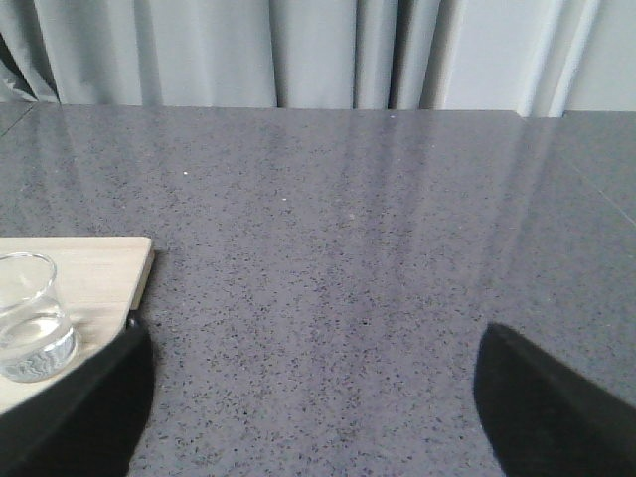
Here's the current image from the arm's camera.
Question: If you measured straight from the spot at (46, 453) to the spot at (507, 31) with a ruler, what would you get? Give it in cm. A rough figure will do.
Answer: 73 cm

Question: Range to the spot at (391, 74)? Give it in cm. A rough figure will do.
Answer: 71 cm

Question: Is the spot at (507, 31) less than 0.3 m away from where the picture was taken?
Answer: nope

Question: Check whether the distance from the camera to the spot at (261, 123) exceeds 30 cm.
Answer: yep

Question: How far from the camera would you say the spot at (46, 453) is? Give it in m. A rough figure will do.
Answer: 0.07 m

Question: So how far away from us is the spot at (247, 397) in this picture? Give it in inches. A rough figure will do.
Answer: 12 in

